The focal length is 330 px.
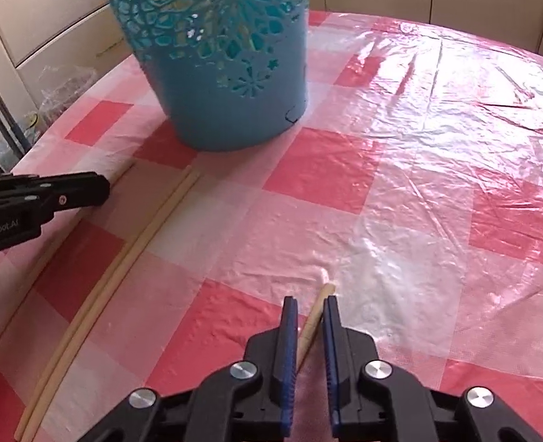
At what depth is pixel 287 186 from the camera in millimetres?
176

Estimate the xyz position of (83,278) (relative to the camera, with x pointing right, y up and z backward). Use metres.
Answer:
(-0.107, -0.031, -0.161)

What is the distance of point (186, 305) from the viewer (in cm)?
14.3

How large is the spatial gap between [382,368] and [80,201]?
0.597 ft

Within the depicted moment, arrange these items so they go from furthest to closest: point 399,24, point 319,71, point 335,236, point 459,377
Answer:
point 399,24 > point 319,71 > point 335,236 > point 459,377

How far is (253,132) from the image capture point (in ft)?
0.636

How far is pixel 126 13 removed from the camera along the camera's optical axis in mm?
128

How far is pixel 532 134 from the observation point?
0.552 ft

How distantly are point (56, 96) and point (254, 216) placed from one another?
109.6cm

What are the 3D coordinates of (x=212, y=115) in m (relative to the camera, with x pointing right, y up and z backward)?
(-0.035, 0.060, -0.180)

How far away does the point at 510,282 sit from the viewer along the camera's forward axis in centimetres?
11.7

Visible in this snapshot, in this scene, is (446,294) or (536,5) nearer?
(446,294)

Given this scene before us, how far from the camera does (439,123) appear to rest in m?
0.188

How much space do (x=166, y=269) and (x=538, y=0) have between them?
3.639 feet

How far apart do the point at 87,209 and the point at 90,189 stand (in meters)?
0.022

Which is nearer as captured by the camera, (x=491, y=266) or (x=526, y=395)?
(x=526, y=395)

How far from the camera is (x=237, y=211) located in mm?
171

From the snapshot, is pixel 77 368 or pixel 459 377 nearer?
pixel 459 377

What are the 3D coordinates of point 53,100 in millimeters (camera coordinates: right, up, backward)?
(-744, 399, -861)

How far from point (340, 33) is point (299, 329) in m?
0.292

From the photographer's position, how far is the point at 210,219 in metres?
0.171

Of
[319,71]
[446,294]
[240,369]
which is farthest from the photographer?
[319,71]

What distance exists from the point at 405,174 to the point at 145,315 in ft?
0.501
